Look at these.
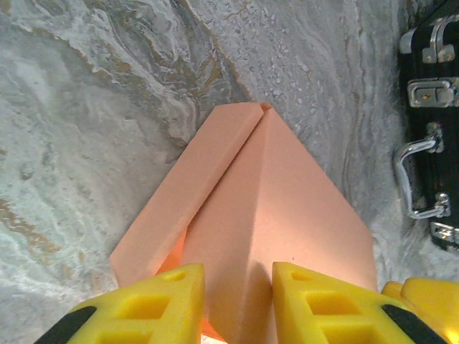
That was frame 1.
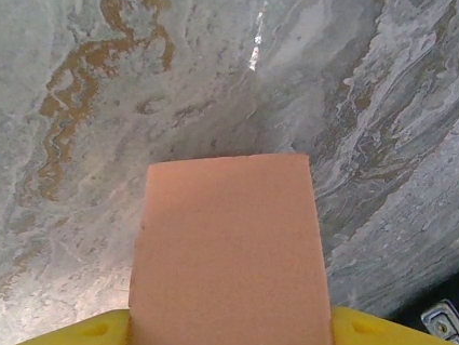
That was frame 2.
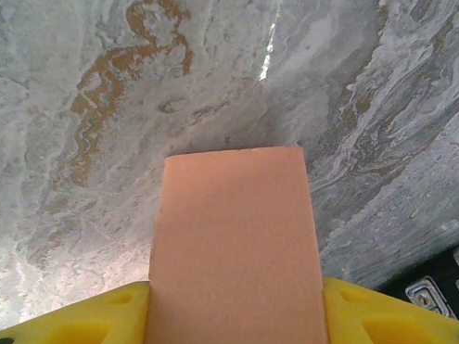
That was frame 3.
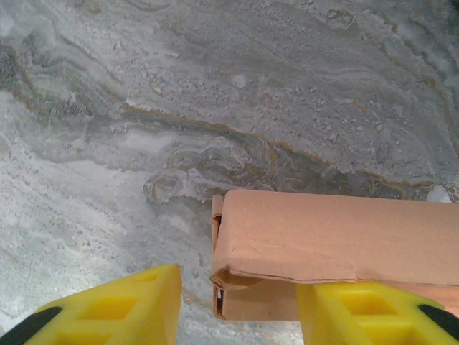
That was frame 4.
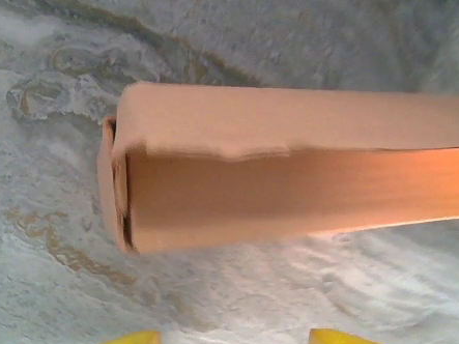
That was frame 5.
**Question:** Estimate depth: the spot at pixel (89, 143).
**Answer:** It's roughly 21.1 centimetres from the lens.

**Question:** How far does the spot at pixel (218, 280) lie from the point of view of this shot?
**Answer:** Close to 22.8 centimetres.

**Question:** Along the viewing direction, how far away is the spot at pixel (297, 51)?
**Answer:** Estimated at 25.4 centimetres.

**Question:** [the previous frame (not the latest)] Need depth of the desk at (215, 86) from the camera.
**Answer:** About 21.2 centimetres.

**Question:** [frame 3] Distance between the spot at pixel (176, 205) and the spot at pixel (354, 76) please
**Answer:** About 6.2 centimetres, straight-line.

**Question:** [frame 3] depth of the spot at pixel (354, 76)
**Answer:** 10.4 centimetres or so.

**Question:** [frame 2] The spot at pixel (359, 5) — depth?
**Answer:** I'd estimate 9.6 centimetres.

